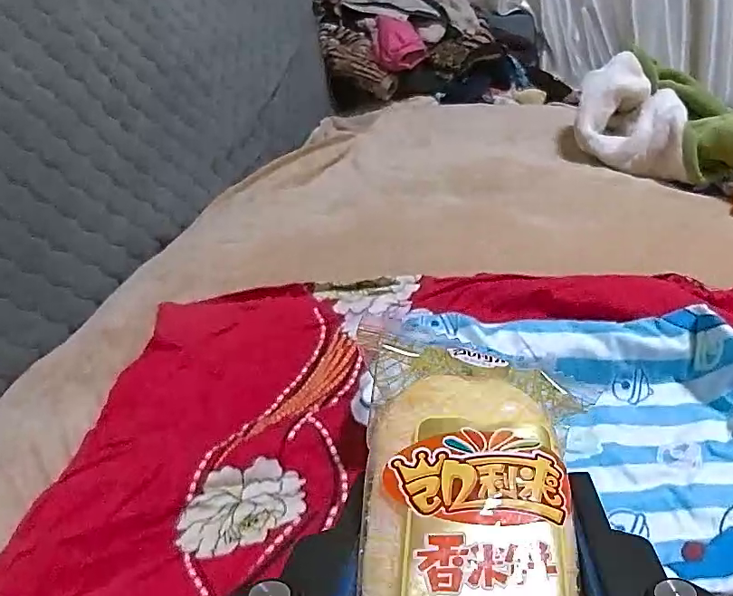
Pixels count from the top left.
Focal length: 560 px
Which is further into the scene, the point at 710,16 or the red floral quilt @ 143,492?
the point at 710,16

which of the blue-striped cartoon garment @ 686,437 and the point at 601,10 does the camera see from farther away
the point at 601,10

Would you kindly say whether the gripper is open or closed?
Open, around the packaged item.

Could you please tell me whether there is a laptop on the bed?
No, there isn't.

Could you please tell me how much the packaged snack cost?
I'm sorry, but the photo doesn't show what the snack cost.

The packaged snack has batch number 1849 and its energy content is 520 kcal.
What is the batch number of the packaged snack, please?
The batch number of the packaged snack is 1849.

